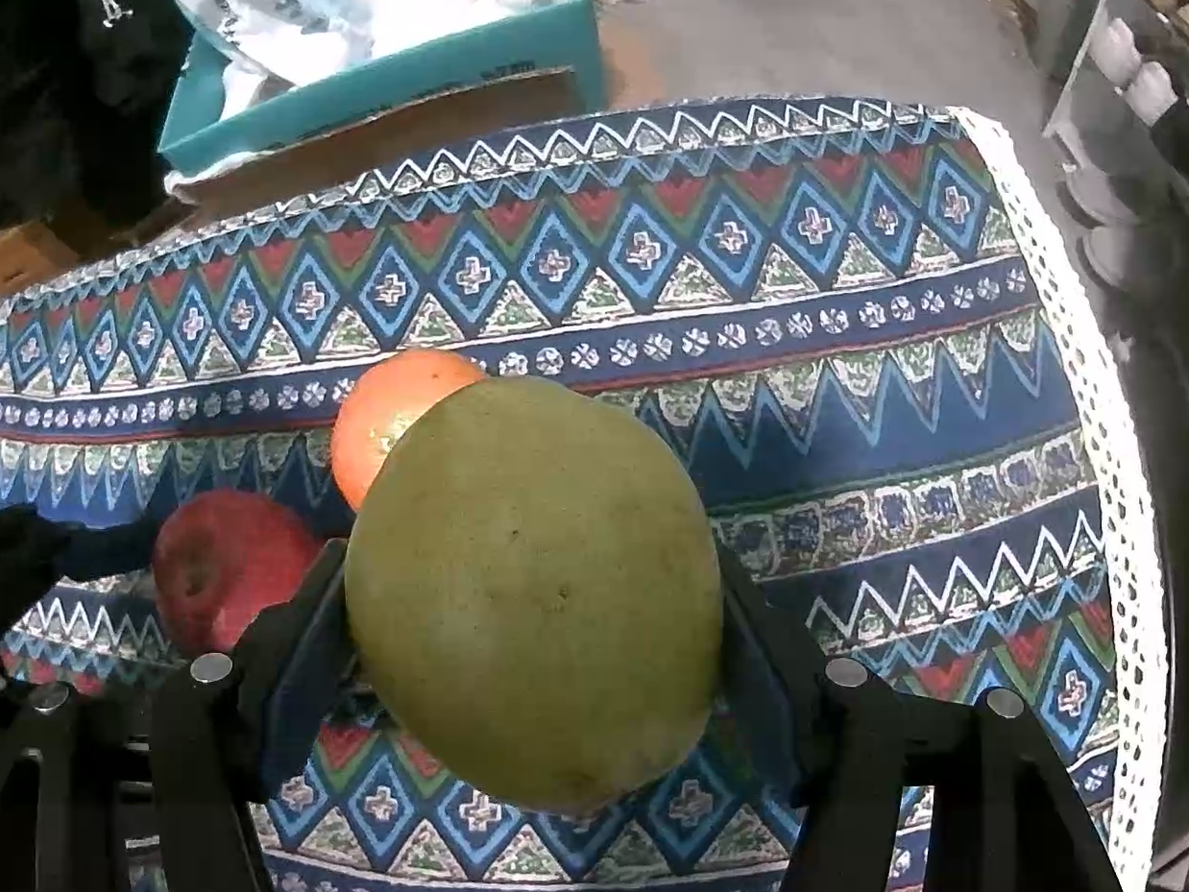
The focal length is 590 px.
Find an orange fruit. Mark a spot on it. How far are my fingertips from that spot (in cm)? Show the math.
Where the fingertips would meet: pixel (531, 566), depth ≈ 12.9 cm
Orange fruit: pixel (388, 399), depth ≈ 17.7 cm
Forward = object depth - fingertip depth = 17.7 - 12.9 = 4.8 cm
Right of the fingertips ≈ -4.3 cm
Down from the fingertips ≈ -3.8 cm
Distance = √(forward² + right² + down²) = √(4.8² + (-4.3)² + (-3.8)²) = 7.5 cm
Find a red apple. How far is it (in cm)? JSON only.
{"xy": [233, 555], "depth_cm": 16.8}
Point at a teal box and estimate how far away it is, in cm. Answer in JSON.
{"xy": [559, 36], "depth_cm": 35.5}
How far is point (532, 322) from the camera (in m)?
0.233
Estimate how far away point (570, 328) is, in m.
0.229
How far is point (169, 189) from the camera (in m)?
0.412
